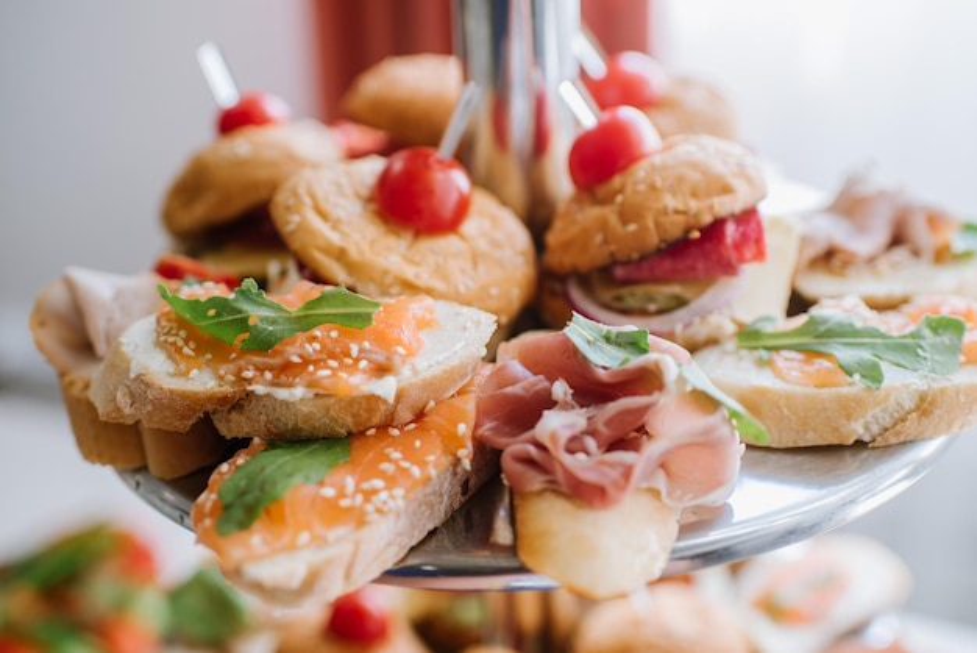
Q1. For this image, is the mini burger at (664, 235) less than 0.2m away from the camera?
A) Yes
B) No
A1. B

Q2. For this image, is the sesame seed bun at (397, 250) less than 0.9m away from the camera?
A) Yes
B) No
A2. A

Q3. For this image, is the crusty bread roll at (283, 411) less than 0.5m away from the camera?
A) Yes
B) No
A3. A

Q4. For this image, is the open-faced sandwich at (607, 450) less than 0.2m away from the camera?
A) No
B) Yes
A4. A

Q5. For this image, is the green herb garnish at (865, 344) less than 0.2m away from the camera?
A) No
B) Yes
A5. A

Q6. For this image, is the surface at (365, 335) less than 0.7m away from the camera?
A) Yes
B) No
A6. A

